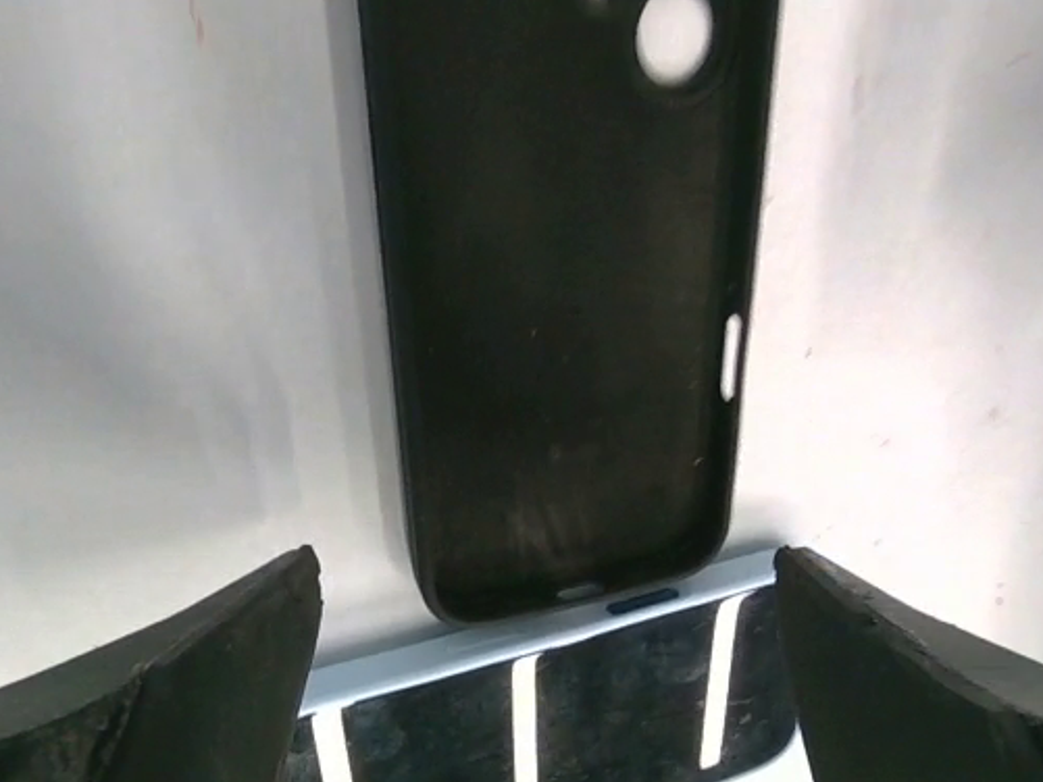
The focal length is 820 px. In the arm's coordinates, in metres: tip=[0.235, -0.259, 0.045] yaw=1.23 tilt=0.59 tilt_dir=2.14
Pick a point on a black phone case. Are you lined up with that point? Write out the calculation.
Black phone case: at (571, 200)
Spot straight below the gripper: (488, 488)
Gap right in the image ~ 0.018 m
Gap up in the image ~ 0.059 m
Image right, in the arm's axes = (cos(yaw), sin(yaw)) = (cos(1.23), sin(1.23)) = (0.334, 0.942)
Image up, in the arm's axes = (-sin(yaw), cos(yaw)) = (-0.942, 0.334)
Move = gap right * image right + gap up * image up = 0.018 * (0.334, 0.942) + 0.059 * (-0.942, 0.334) = (-0.050, 0.037) m
New position = tip + move = (0.235, -0.259) + (-0.050, 0.037) = (0.185, -0.222) m
Length of the move = sqrt((-0.050)**2 + 0.037**2) = 0.062 m
Lined up (within 0.02 m)? 0.062 >= 0.02, so no
